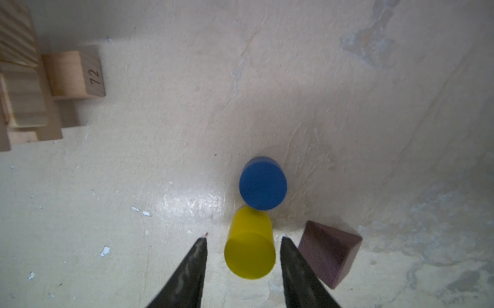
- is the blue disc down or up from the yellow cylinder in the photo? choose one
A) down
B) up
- B
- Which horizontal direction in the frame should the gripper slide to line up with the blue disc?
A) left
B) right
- B
